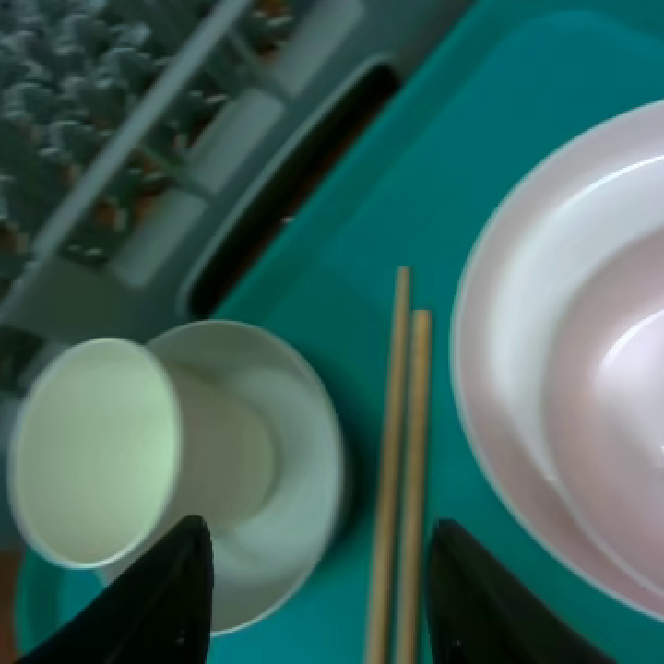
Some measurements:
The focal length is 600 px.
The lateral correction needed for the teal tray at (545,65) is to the right.
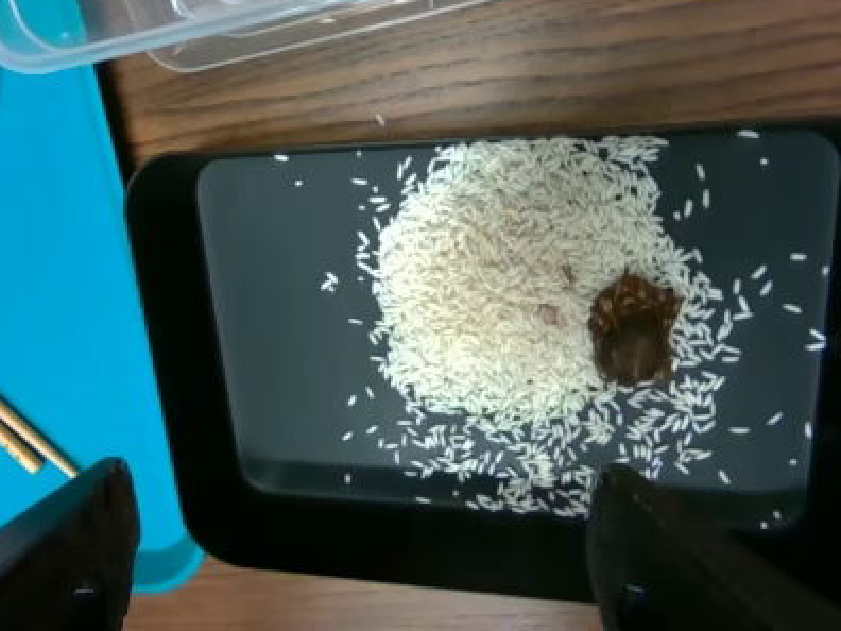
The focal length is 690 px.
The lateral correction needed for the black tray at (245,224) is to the left.
